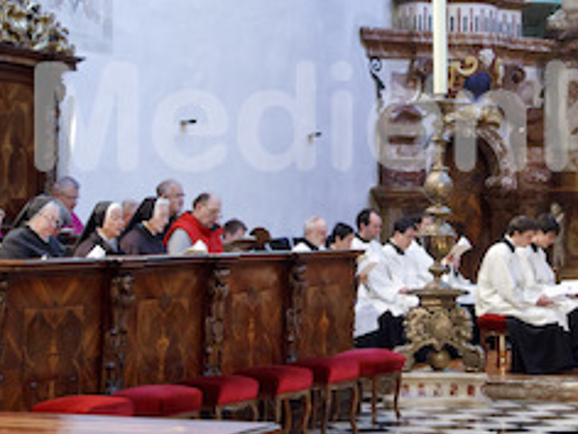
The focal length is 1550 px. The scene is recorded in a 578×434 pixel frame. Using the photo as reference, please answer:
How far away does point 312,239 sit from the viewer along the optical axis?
11.5 meters

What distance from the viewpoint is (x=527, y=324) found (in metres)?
12.4

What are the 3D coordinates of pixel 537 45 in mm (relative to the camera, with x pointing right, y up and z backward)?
(2782, 1916, -17128)

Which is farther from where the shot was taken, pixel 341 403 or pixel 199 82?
pixel 199 82

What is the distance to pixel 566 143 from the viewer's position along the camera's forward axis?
679 inches

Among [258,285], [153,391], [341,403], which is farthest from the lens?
[341,403]

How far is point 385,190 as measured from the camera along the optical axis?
54.0 feet

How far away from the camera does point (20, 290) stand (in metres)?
7.06

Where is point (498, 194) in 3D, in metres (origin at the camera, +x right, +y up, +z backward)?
(2.30, 0.24, -16.91)

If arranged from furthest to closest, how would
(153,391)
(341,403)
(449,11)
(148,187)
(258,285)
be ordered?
(449,11) > (148,187) > (341,403) > (258,285) > (153,391)

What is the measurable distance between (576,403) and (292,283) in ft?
10.3

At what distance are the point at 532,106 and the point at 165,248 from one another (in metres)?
8.34

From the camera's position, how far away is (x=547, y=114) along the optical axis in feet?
56.9

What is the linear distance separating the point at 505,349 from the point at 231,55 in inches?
143

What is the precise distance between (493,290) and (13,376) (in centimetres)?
634

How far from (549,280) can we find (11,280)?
7.15 metres

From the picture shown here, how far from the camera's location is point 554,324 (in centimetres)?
1241

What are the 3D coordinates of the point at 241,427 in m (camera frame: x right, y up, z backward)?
(-0.10, -0.45, -3.38)

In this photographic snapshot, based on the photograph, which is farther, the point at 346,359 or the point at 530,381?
the point at 530,381

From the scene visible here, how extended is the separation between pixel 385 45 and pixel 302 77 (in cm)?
160

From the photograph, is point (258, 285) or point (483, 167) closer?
point (258, 285)

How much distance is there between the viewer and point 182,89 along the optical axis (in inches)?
527

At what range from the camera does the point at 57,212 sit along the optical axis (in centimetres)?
805
